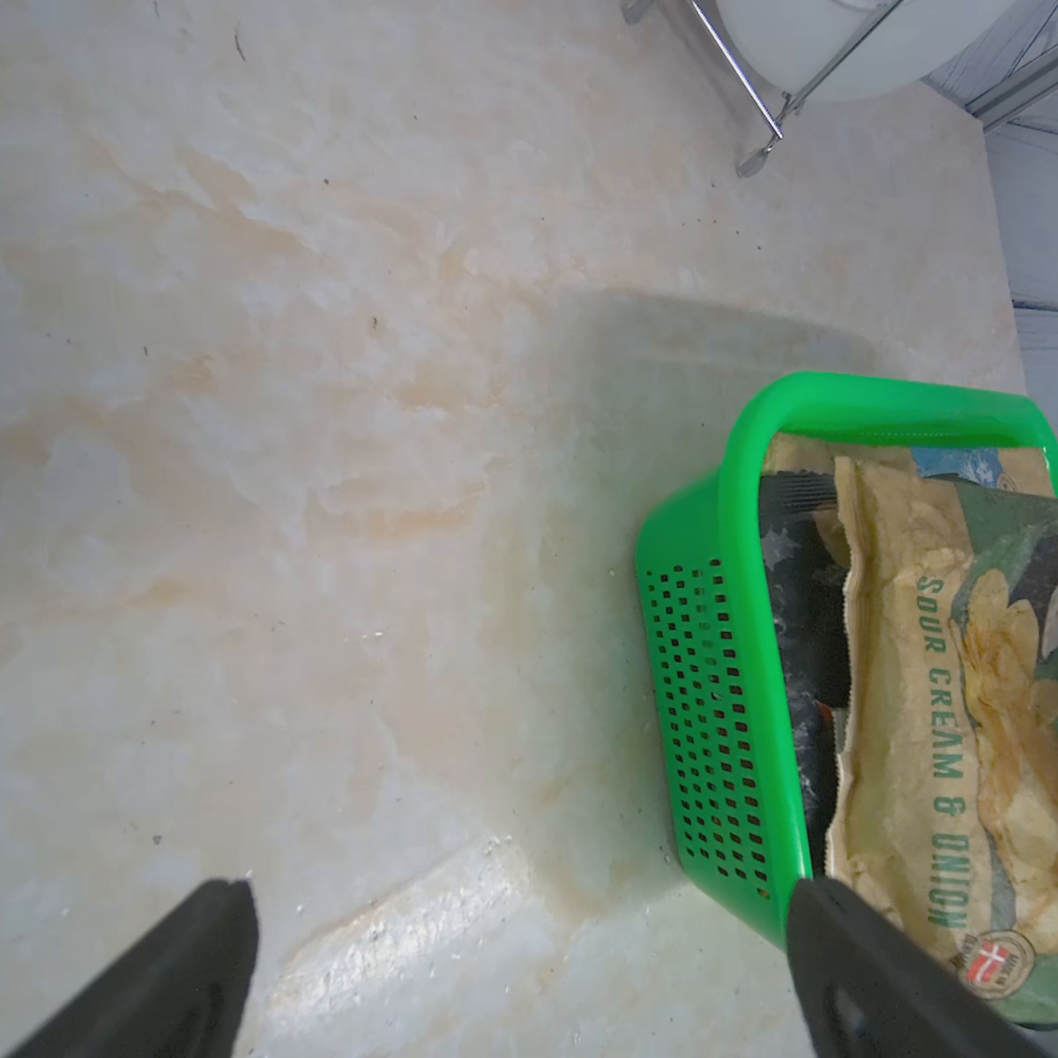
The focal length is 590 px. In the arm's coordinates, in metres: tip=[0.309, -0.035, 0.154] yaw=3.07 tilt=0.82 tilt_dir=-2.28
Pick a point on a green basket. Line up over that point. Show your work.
Green basket: pixel (733, 780)
Spot straight below the gripper: (293, 766)
Offset right in the image ≈ 0.163 m
Offset up in the image ≈ -0.011 m
Image right, in the arm's axes = (cos(yaw), sin(yaw)) = (cos(3.07), sin(3.07)) = (-0.997, 0.072)
Image up, in the arm's axes = (-sin(yaw), cos(yaw)) = (-0.072, -0.997)
Move = offset right × image right + offset up × image up = 0.163 × (-0.997, 0.072) + (-0.011) × (-0.072, -0.997) = (-0.162, 0.023) m
Goal = tip + move = (0.309, -0.035) + (-0.162, 0.023) = (0.147, -0.012) m
Length of the move = √((-0.162)² + 0.023²) = 0.164 m
Lined up before moving (within 0.02 m)? 0.164 ≥ 0.02, so no
